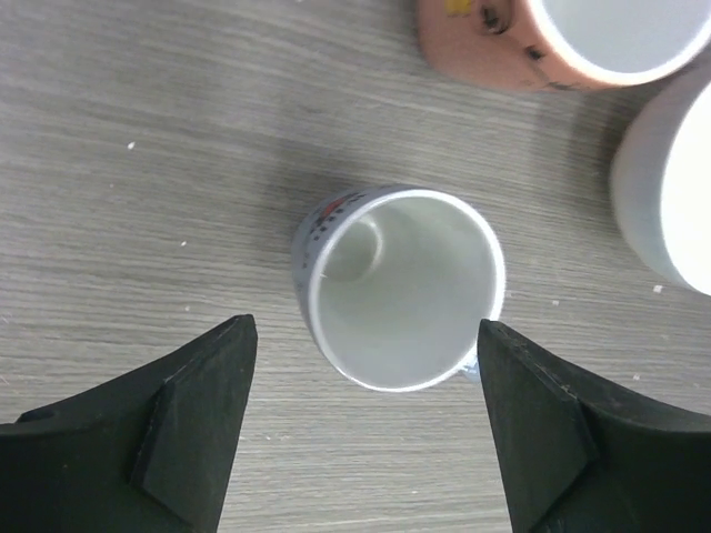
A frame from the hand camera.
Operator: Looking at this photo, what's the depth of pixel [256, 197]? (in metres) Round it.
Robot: ~0.22 m.
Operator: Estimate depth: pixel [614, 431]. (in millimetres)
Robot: ~65 mm.
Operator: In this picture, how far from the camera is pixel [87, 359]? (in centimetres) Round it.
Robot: ~22 cm.
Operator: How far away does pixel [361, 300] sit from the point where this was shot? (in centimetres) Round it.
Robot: ~23 cm.
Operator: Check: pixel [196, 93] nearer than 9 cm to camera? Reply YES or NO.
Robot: NO.
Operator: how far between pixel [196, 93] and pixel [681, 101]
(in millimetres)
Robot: ~212 mm.
